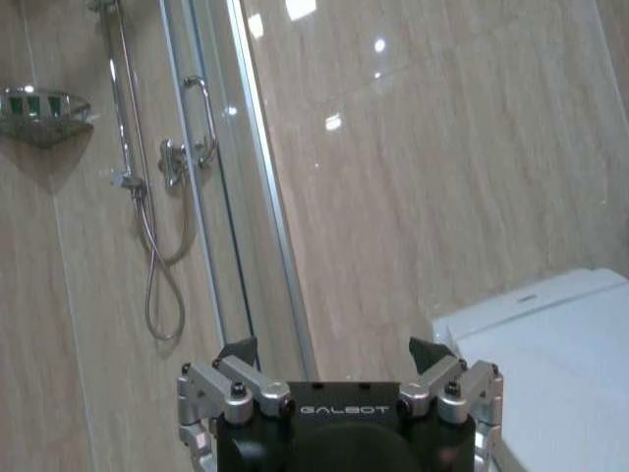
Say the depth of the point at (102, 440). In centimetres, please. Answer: 104.7
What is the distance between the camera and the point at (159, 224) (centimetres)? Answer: 104.5
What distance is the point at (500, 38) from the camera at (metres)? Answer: 0.915
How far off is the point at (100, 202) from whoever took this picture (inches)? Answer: 42.4
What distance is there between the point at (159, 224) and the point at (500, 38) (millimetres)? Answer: 1142
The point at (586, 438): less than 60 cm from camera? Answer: Yes
